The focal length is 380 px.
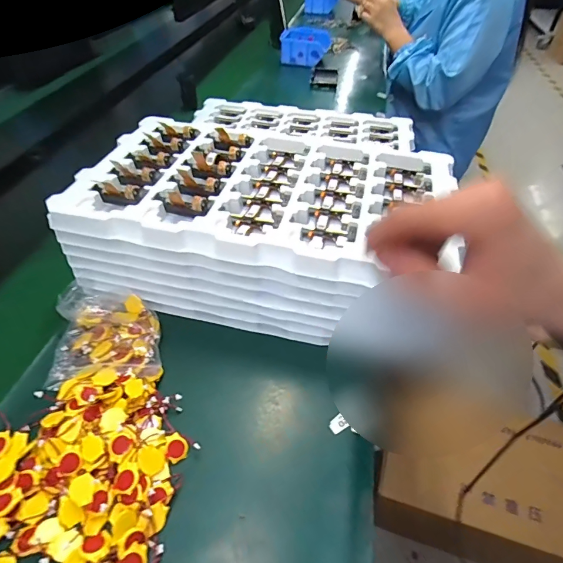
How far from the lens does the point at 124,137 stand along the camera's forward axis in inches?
19.73

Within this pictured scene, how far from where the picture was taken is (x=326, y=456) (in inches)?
13.79

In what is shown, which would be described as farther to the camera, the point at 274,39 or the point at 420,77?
the point at 274,39

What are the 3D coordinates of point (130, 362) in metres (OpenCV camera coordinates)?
(-0.157, 0.085, 0.394)

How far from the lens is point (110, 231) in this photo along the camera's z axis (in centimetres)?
39.0

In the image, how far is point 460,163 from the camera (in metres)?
1.081

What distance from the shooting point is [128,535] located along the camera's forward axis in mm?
292

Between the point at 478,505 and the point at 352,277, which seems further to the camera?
the point at 478,505

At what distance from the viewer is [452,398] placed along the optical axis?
2.669 feet

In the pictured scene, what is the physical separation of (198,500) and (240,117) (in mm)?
685

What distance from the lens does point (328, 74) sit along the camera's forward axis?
99.1 centimetres

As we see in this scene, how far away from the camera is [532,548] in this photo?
2.374 feet

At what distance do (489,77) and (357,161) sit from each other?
28.68 inches

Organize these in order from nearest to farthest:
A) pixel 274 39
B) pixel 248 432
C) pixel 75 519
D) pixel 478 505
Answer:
pixel 75 519
pixel 248 432
pixel 478 505
pixel 274 39

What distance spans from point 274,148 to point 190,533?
1.410 ft

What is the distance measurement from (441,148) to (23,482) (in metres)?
1.126

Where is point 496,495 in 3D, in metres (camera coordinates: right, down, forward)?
(0.431, 0.430, 0.760)

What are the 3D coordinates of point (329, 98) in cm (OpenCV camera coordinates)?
(12.6, -47.5, 98.4)

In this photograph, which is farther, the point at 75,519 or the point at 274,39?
the point at 274,39

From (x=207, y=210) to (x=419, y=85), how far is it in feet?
2.504

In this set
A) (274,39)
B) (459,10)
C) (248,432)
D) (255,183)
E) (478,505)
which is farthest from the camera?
(274,39)

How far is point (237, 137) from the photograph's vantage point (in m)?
0.496

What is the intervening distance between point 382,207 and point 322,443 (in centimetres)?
25.7
